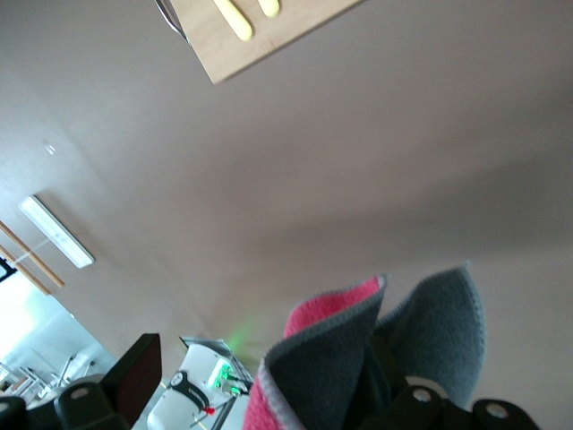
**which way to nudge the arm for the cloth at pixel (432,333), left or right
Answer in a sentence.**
With the gripper as reference, the cloth at pixel (432,333) sits to the right.

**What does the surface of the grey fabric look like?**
Soft and fuzzy

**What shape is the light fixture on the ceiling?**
It is a long, narrow rectangle.

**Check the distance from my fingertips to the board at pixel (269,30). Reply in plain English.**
Straight-line range from the fingertips to the board at pixel (269,30): 39.1 centimeters.

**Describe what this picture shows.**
A tilted view up towards a plain ceiling with a light fixture shows a folded grey and pink cloth by a black gripper, part of a wooden board at the top, and white equipment with a green glow below.

